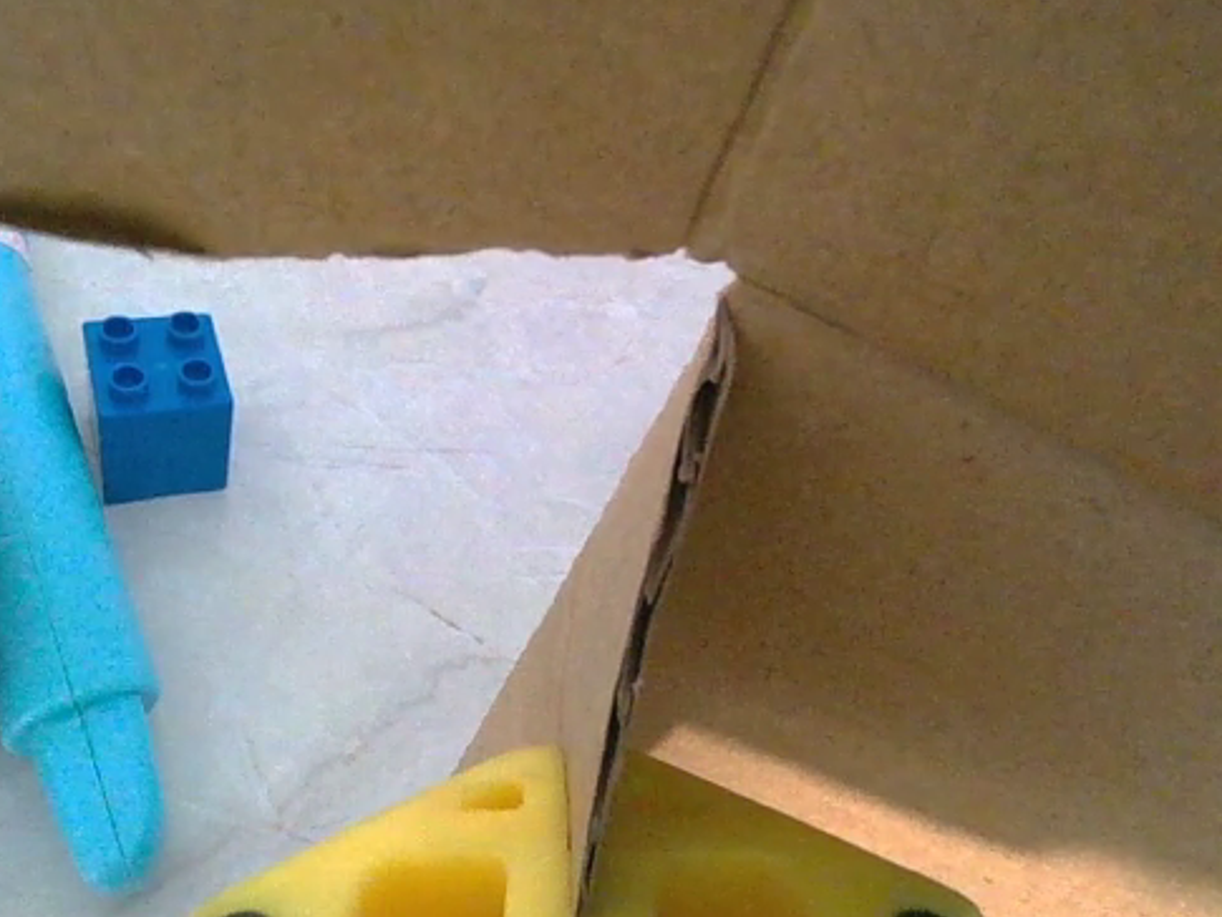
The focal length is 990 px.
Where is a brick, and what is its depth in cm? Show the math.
Location: (159, 404)
Opposite edges: (151, 318), (173, 496)
Span in the image = sqrt((173 - 151)^2 + (496 - 318)^2) = 179 px
True span: about 4.8 cm
Depth = focal length * true span / span in the image = 990 * 4.8 / 179 = 26.5 cm
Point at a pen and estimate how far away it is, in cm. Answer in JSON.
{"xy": [8, 510], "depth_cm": 21.9}
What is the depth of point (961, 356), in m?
0.063
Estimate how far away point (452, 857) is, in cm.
7.1
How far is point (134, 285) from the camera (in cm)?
31.0
